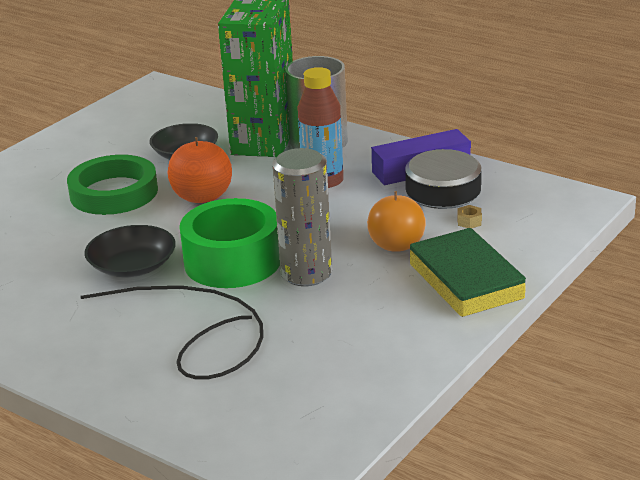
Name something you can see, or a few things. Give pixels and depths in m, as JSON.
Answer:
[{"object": "sponge", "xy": [467, 271], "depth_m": 1.267}, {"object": "can", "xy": [443, 178], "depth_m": 1.414}]

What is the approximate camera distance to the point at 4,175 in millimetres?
1550

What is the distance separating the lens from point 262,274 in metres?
1.31

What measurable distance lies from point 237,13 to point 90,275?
36.9 centimetres

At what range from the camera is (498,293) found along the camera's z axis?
1.25 m

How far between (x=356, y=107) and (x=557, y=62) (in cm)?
59.5

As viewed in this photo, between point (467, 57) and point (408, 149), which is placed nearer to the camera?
point (408, 149)

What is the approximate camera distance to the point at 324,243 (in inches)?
50.60

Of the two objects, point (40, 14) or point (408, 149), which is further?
point (40, 14)

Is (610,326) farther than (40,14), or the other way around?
(40,14)

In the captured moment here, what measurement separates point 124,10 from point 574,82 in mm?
1450

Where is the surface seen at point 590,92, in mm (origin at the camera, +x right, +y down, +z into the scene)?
(695, -379, 3308)

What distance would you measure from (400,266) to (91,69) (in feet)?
8.00

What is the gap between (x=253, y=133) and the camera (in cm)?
154.4

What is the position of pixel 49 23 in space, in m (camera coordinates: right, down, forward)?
(-0.826, -0.661, 3.929)

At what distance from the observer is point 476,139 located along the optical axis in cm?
311.0

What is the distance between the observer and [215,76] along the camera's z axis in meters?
3.52

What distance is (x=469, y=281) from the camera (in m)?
1.25
